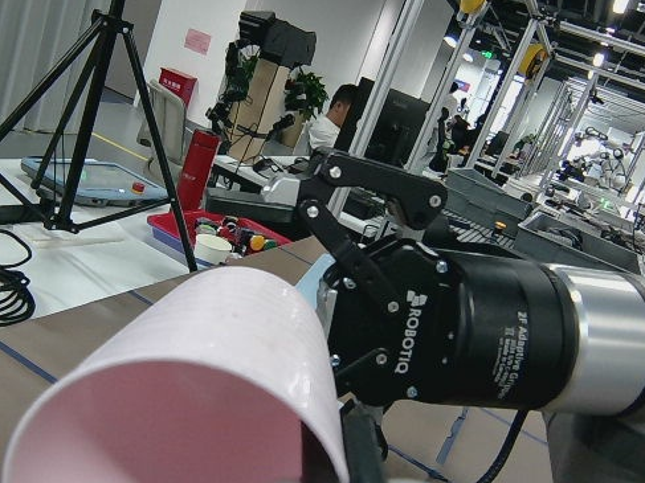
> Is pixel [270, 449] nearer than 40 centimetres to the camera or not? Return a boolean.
true
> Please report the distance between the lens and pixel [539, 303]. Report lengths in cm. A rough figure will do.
about 28 centimetres
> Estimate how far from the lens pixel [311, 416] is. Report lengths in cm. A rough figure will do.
about 12 centimetres
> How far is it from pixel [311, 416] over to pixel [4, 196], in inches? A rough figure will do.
about 49 inches
